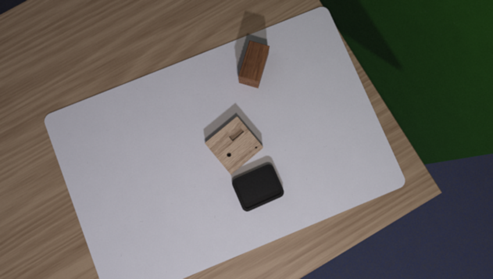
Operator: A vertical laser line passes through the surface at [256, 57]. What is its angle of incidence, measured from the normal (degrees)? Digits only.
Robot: 0
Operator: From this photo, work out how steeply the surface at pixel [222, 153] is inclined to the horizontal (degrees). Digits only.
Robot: 0
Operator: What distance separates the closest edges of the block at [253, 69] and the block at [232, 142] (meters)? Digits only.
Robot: 0.072
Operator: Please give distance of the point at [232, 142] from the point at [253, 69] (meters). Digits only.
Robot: 0.149
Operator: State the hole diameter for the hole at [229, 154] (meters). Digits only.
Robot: 0.009
